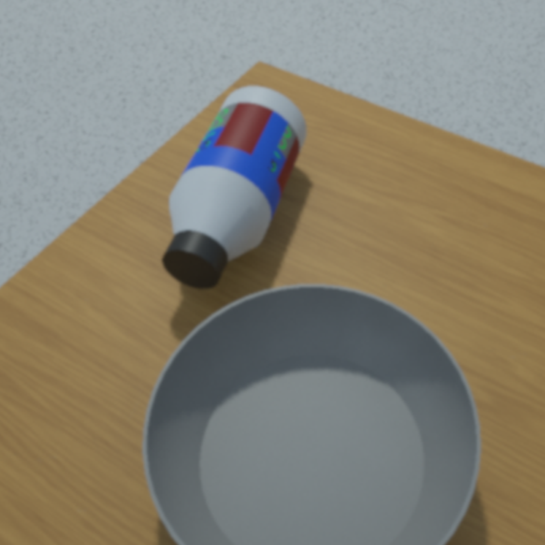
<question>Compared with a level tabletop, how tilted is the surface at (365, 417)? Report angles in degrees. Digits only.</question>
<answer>0</answer>
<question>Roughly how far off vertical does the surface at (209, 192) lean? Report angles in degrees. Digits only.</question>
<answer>60</answer>
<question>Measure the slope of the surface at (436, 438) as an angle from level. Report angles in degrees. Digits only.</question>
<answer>52</answer>
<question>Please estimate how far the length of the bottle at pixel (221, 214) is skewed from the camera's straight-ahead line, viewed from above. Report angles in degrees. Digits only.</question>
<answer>22</answer>
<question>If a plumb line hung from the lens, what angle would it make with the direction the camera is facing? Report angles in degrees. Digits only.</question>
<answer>38</answer>
